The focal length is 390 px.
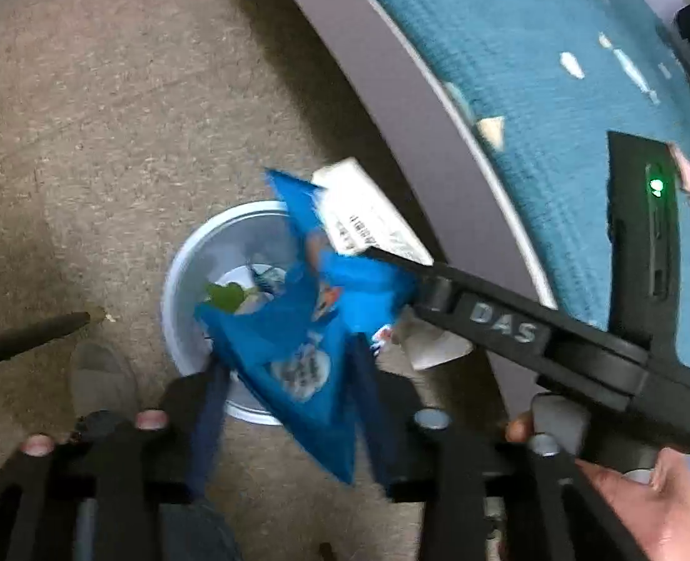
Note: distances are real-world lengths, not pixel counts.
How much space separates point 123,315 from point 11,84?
61.1cm

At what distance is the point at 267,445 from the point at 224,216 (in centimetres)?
44.1

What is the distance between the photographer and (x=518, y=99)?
347 millimetres

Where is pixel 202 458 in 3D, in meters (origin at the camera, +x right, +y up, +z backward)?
(-0.031, -0.042, -0.078)

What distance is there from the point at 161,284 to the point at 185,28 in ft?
1.909

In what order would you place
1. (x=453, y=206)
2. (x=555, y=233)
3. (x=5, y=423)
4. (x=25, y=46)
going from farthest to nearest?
1. (x=25, y=46)
2. (x=5, y=423)
3. (x=453, y=206)
4. (x=555, y=233)

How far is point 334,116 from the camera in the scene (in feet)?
2.480

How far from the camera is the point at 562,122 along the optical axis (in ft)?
1.203

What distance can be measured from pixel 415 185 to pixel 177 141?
18.38 inches

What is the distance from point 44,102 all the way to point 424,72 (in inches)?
29.78

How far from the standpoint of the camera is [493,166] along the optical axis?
1.140 ft

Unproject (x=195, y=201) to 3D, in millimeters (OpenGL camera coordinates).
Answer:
(-268, 142, -648)

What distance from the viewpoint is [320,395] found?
0.119m

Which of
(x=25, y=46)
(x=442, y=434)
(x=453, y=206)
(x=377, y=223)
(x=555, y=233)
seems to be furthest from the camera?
(x=25, y=46)

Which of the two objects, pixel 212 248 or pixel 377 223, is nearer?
pixel 377 223

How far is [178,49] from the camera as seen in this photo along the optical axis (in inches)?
26.21

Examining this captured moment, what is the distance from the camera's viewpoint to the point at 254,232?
0.483 m

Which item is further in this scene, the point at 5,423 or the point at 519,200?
the point at 5,423

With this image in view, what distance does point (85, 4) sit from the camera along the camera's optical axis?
59.8 cm

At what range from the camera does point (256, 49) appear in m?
0.721

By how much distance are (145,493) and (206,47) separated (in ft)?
2.859

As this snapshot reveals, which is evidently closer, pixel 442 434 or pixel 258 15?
pixel 442 434

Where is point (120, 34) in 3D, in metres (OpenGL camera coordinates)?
(-0.488, 0.552, -0.625)
